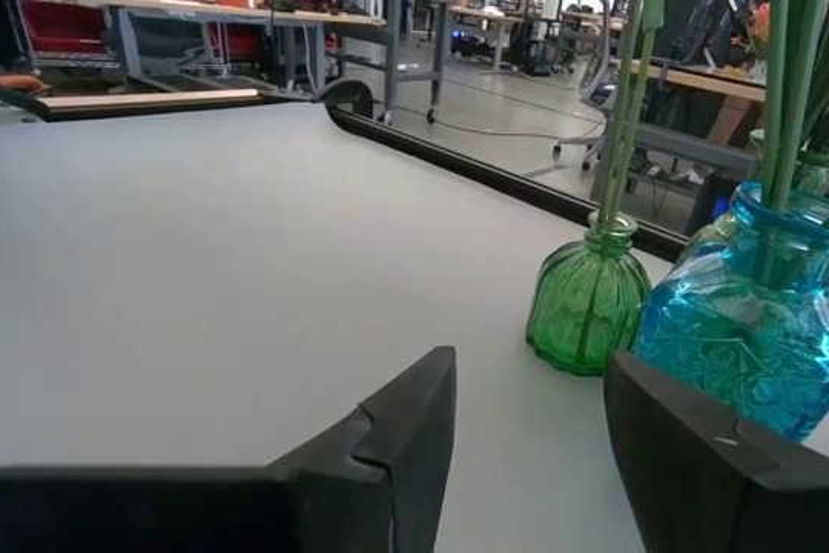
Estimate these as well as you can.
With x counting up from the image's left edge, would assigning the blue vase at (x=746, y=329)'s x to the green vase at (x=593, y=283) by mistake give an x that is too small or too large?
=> too large
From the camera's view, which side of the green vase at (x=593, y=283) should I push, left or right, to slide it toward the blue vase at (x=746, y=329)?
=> left
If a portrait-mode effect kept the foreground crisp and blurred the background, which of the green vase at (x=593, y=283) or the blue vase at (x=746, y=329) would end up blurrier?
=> the green vase
